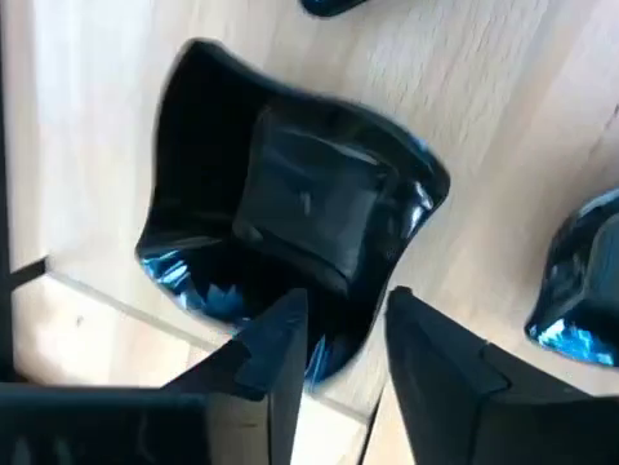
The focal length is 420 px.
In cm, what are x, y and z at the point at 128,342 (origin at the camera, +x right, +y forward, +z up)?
(-12.9, 29.4, -7.8)

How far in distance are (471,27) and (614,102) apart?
6.2 centimetres

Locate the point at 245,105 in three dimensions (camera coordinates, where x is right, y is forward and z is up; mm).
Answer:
(-19, 125, 38)

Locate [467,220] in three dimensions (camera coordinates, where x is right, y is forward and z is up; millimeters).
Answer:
(71, 189, 5)

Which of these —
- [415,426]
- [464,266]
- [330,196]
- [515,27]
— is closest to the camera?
[415,426]

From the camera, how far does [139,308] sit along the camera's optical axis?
278mm

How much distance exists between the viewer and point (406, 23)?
17.2cm

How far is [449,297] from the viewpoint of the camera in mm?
203

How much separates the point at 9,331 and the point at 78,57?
0.244 m

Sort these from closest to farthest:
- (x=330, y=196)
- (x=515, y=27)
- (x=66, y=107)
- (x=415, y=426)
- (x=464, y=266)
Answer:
(x=415, y=426) < (x=330, y=196) < (x=515, y=27) < (x=464, y=266) < (x=66, y=107)

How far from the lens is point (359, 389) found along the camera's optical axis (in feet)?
0.765

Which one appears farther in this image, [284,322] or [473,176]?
[473,176]

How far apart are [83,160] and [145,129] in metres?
0.050

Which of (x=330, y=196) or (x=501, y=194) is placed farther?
(x=501, y=194)

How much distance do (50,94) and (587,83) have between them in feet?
0.890

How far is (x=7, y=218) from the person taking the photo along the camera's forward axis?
29.4 cm

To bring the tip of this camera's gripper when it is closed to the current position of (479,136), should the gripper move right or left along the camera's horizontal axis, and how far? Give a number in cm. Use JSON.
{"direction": "right", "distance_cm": 6.2}

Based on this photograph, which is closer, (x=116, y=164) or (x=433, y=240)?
(x=433, y=240)

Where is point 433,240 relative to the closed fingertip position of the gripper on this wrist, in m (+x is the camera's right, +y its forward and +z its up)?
(0.049, 0.088, 0.016)

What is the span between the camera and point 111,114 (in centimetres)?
23.4

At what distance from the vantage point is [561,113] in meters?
0.166

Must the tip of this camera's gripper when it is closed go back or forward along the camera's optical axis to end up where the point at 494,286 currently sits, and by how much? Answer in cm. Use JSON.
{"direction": "forward", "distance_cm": 8.5}

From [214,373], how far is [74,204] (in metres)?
0.251

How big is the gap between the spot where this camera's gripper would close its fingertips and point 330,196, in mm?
35

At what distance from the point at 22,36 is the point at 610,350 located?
33.2 centimetres

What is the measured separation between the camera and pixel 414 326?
0.268 ft

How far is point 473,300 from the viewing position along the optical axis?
0.200 metres
